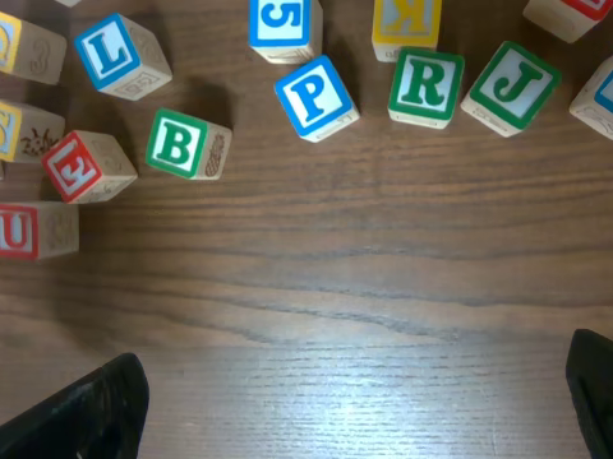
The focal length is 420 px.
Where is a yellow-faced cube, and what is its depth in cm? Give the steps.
Location: (17, 131)
Edges: (11, 161), (22, 103)
Span in the image = √((22 - 11)² + (161 - 103)²) = 59 px
Real span ≈ 3.3 cm
Distance from the camera = focal length × real span / span in the image = 420 × 3.3 / 59 = 23.5 cm
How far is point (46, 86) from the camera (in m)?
0.252
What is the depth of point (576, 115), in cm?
20.4
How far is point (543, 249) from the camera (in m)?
0.218
